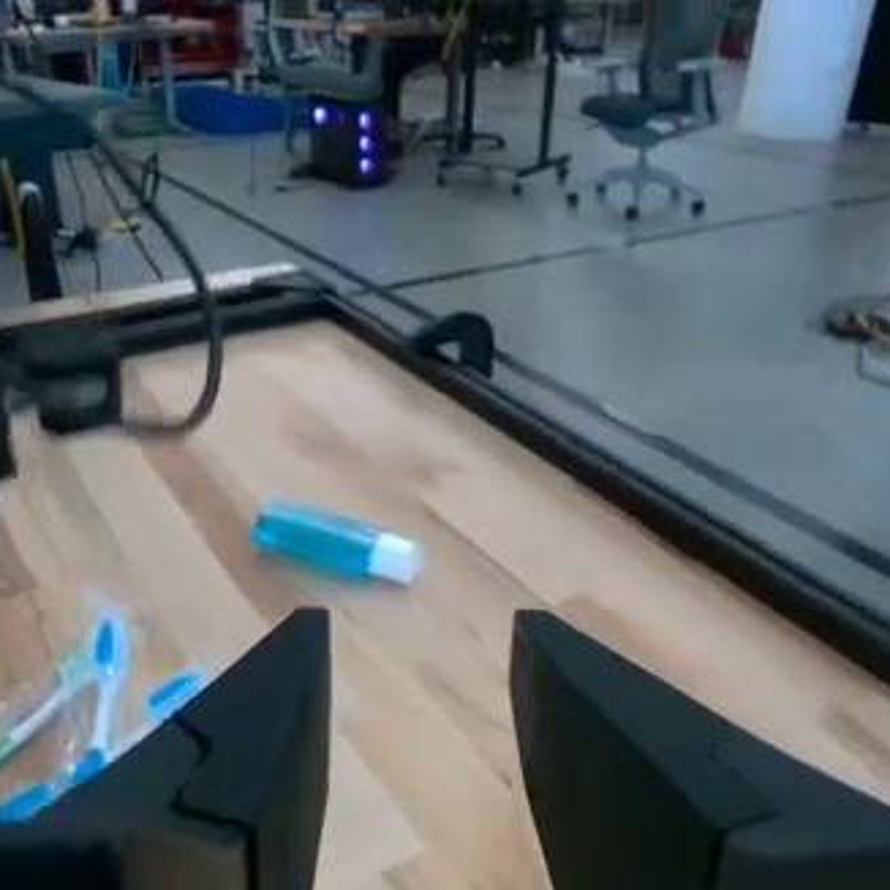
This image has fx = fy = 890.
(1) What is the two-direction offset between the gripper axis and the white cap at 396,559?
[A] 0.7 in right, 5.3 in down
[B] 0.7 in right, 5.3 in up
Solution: A
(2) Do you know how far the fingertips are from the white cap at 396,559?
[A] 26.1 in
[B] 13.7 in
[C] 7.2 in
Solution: B
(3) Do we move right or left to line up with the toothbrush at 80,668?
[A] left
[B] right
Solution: A
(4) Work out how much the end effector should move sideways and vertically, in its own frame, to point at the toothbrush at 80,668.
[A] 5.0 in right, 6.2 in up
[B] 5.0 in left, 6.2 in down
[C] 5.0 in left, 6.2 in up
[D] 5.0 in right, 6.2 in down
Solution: B
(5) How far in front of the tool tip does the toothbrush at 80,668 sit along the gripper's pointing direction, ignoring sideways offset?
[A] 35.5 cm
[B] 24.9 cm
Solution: B
